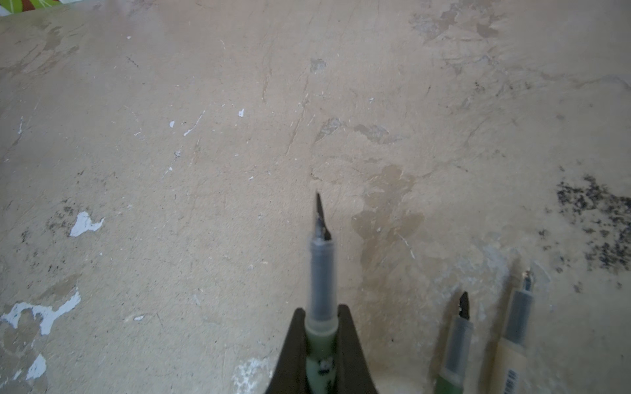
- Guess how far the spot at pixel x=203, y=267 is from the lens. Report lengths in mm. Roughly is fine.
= 164
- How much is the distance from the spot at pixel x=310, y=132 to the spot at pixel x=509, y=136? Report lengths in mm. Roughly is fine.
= 151
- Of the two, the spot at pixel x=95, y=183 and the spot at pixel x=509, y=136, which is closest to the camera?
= spot at pixel x=509, y=136
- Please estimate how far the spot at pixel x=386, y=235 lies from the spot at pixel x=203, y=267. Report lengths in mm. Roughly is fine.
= 135
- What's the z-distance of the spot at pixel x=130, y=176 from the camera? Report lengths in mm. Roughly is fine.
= 202
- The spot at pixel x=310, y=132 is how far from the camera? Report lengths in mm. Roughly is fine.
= 191
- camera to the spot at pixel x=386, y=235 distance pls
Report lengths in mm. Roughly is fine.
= 153
